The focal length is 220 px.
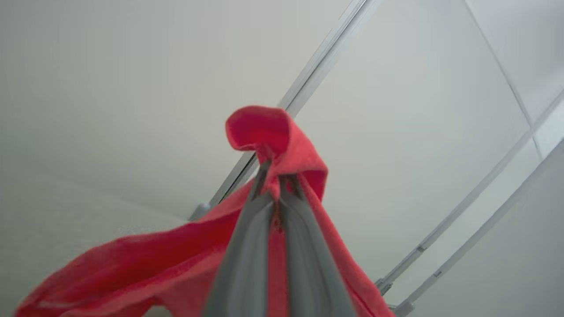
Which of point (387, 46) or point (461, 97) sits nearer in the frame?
point (387, 46)

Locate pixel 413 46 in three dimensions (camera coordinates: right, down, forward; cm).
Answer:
(41.6, -33.3, 65.8)

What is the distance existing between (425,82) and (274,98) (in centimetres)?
52.9

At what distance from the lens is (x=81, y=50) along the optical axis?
46.7cm

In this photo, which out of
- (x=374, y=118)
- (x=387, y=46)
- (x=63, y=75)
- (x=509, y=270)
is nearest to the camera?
(x=63, y=75)

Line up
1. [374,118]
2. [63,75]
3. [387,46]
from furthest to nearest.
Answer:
[374,118]
[387,46]
[63,75]

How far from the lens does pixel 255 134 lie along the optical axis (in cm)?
13.6

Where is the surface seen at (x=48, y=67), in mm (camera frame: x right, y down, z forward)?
(-530, -196, 462)

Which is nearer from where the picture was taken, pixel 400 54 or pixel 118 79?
pixel 118 79

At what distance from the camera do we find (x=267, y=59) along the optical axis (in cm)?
57.5

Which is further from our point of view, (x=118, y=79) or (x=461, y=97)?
(x=461, y=97)

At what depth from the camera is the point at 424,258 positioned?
3.400ft

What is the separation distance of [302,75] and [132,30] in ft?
1.409

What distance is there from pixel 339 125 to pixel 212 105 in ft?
1.320

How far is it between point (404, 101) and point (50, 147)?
1.049 metres

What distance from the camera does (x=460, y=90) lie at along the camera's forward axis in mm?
768

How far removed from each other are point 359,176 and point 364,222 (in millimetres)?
246

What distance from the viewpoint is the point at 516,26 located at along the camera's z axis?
69.2cm

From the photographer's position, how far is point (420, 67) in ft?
2.274

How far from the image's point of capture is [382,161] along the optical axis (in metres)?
0.814

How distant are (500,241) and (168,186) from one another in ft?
4.600

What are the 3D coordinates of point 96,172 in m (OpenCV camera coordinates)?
(-0.509, 0.056, 0.579)

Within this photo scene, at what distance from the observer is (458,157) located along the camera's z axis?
0.911 meters
